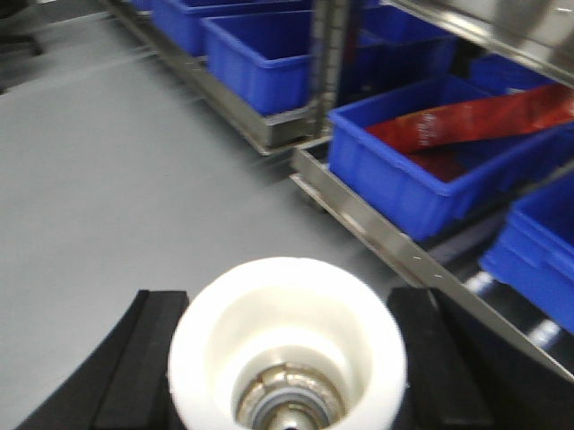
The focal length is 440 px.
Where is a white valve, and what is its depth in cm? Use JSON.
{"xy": [288, 345], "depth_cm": 11.6}
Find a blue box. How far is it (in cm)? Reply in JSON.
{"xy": [531, 257], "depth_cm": 89.6}
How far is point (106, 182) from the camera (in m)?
1.543
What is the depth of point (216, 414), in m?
0.086
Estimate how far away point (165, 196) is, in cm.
150.8
